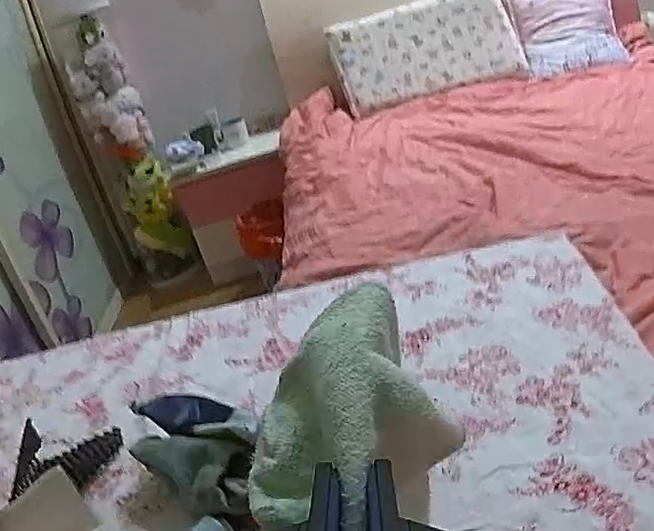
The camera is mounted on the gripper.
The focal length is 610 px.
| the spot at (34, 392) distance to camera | 0.51 m |
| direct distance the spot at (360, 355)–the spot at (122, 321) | 2.35 m |
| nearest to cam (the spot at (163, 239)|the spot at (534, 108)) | the spot at (534, 108) |
